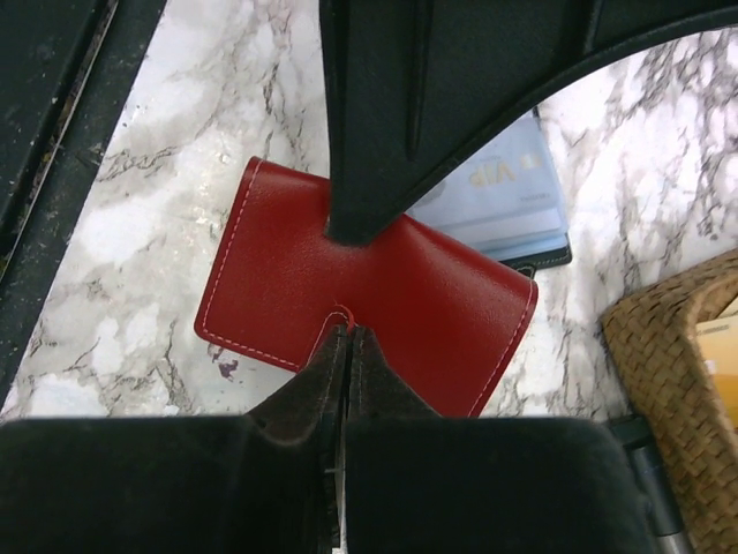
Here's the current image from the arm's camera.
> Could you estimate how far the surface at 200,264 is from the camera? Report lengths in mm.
233
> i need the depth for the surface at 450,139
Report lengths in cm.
12.3
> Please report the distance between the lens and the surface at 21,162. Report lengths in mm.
225
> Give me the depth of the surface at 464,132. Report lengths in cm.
12.1
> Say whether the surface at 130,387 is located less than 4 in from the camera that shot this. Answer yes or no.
No
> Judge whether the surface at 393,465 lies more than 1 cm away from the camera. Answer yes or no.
Yes
